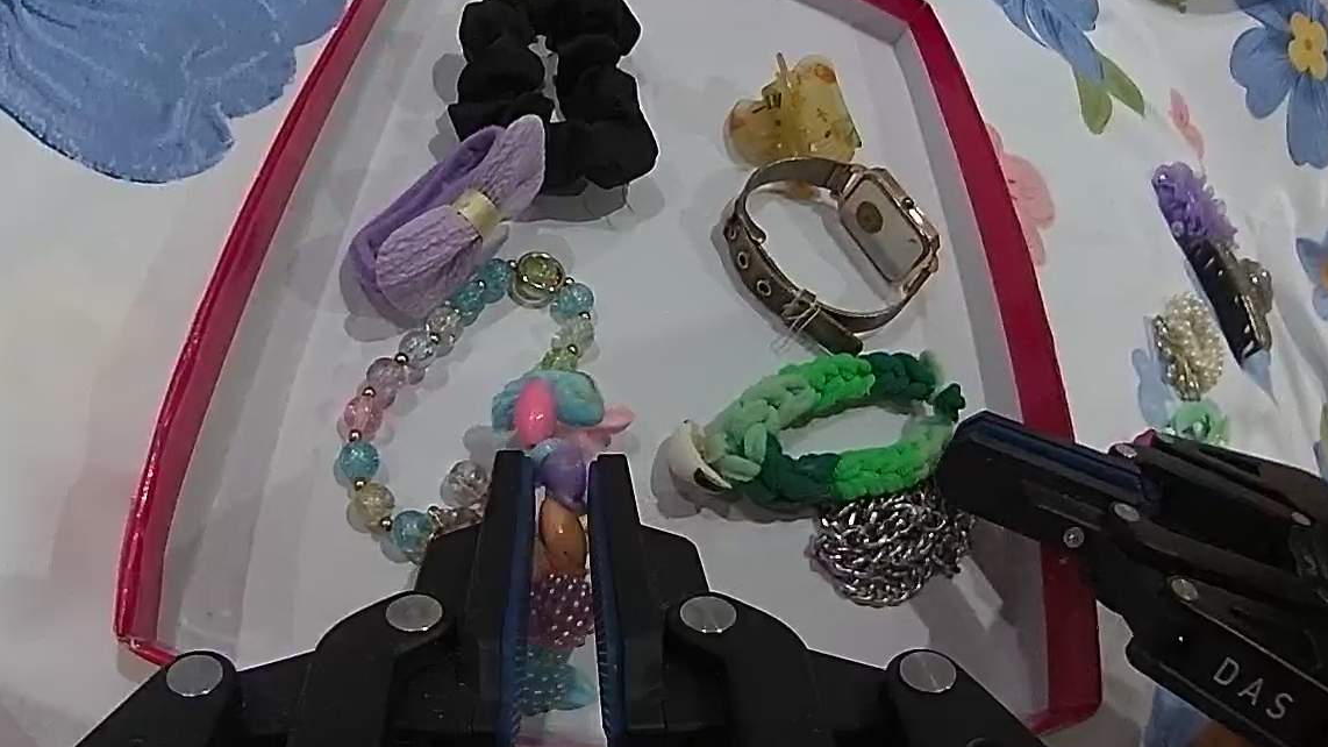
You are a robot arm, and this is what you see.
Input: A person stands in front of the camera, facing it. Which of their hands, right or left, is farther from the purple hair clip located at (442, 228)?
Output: left
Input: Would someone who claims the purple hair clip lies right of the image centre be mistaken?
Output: yes
